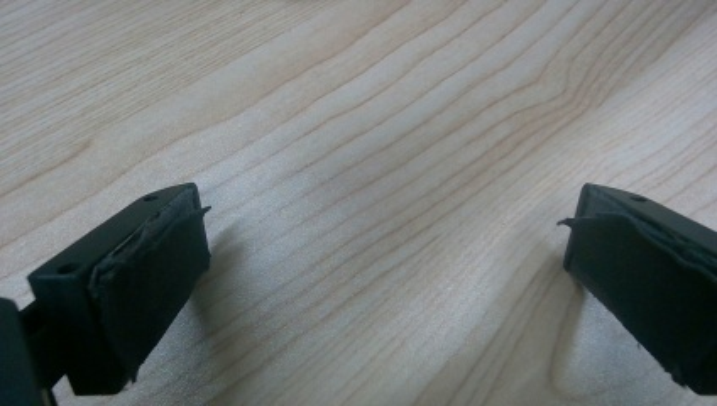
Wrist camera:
which nearer the spot at pixel (555,313) or the spot at pixel (161,38) = The spot at pixel (555,313)
the spot at pixel (575,308) z distance from camera = 10.0cm
distance from camera to the spot at pixel (518,340) = 9.7cm
the spot at pixel (486,361) depth value = 9.5cm
the spot at pixel (562,293) camera range = 10.2cm
distance from camera to the spot at pixel (565,345) = 9.7cm
